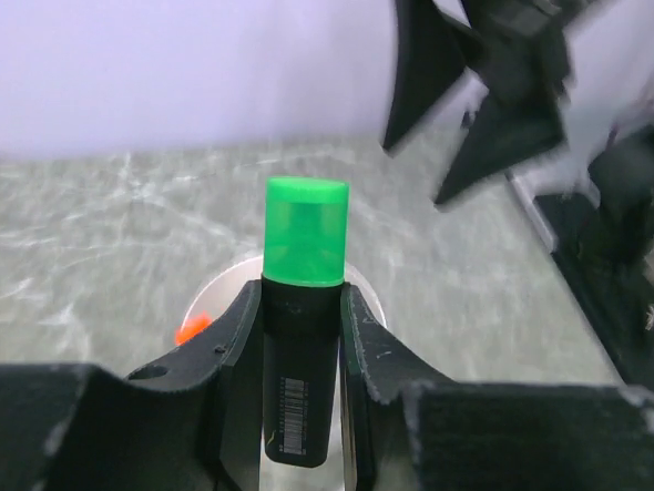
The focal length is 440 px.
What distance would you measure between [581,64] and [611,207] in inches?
13.51

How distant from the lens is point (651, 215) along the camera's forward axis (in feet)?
1.209

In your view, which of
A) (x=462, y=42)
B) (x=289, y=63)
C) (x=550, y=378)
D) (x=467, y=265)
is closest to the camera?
(x=462, y=42)

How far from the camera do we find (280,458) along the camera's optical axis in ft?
0.501

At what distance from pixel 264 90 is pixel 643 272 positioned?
49.1 cm

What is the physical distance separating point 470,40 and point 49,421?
285 mm

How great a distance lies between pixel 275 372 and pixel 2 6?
54.4cm

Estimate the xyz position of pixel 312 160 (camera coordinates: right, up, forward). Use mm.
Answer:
(-20, 114, 579)

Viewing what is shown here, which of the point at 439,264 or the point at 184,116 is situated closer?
the point at 439,264

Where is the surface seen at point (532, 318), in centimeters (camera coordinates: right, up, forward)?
(20.4, -7.3, 43.0)

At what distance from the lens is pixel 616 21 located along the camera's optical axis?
0.581 metres

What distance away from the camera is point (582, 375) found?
1.290 ft

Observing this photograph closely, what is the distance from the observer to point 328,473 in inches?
13.39

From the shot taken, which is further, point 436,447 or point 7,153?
point 7,153

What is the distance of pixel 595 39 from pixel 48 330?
764mm

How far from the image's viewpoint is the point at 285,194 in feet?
0.428

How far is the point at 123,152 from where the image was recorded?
23.18 inches

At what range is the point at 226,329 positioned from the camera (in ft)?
0.326

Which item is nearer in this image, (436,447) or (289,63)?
(436,447)

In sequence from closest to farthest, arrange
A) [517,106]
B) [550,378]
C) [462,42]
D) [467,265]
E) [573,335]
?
[517,106] < [462,42] < [550,378] < [573,335] < [467,265]

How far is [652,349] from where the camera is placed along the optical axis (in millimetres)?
400

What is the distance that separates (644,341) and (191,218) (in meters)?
0.486

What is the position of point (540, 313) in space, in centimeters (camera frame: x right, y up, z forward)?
(21.4, -6.8, 43.4)
